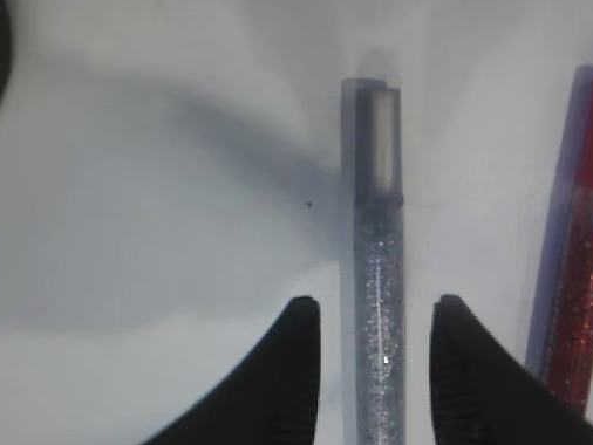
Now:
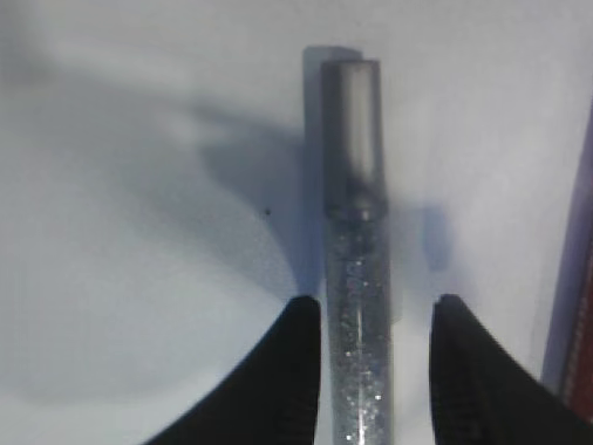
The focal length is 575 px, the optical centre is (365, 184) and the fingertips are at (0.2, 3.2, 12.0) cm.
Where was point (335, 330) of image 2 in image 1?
[360, 298]
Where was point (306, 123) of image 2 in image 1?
[342, 136]
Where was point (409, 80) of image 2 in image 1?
[422, 104]
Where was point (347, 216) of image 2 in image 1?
[372, 206]
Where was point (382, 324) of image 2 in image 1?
[398, 293]
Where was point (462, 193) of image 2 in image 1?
[461, 193]
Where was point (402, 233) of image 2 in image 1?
[414, 223]
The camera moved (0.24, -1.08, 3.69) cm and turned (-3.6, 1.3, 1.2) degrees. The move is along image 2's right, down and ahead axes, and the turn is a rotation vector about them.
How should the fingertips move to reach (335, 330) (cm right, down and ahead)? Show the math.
In image 1: (360, 298)
Lens distortion: small
Without the rotation = (360, 298) rotated by (3.6, -1.3, -1.2) degrees = (349, 261)
Disparity in y = 261 − 330 = -69 px
Pixels from centre = 261 − 184 = 77 px
Depth = (focal length × move down − pixels from centre × move ahead) / disparity = (575 × (-1.08) − 77 × 3.69) / (-69) = (-621 − 284.13) / (-69) = -905.13 / (-69) = 13.1 cm
Right of the camera = (x − centre x) × depth / focal length = (335 − 365) × 13.1 / 575 = -0.7 cm
Down from the camera = (y − centre y) × depth / focal length = (330 − 184) × 13.1 / 575 = 3.3 cm
Offset = (right, down, depth) − fingertips = (-0.7, 3.3, 13.1) − (0.2, 3.2, 12.0) = (-0.9, 0.1, 1.1) cm
Between the fingers? maybe
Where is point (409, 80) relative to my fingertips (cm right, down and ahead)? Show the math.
In image 1: (422, 104)
Lens distortion: small
Without the rotation = (422, 104) rotated by (3.6, -1.3, -1.2) degrees = (407, 66)
Disparity in y = 66 − 80 = -14 px
Pixels from centre = 66 − 184 = -118 px
Depth = (focal length × move down − pixels from centre × move ahead) / disparity = (575 × (-1.08) − (-118) × 3.69) / (-14) = (-621 − (-435.42)) / (-14) = -185.58 / (-14) = 13.3 cm
Right of the camera = (x − centre x) × depth / focal length = (409 − 365) × 13.3 / 575 = 1.0 cm
Down from the camera = (y − centre y) × depth / focal length = (80 − 184) × 13.3 / 575 = -2.4 cm
Offset = (right, down, depth) − fingertips = (1.0, -2.4, 13.3) − (0.2, 3.2, 12.0) = (0.8, -5.6, 1.3) cm
Between the fingers? no
